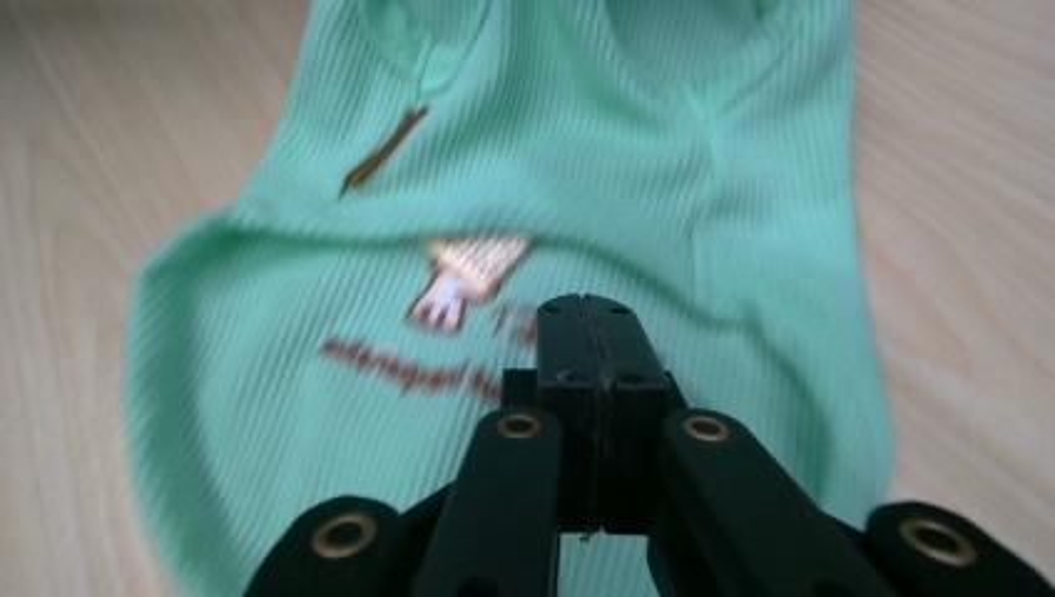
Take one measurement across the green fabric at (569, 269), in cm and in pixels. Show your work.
True span ≈ 19.7 cm
Edges: (133, 310), (854, 243)
Span in pixels = √((854 - 133)² + (310 - 243)²) = 724 px
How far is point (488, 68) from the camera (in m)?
0.165
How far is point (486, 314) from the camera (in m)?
0.129
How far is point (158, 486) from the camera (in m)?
0.126
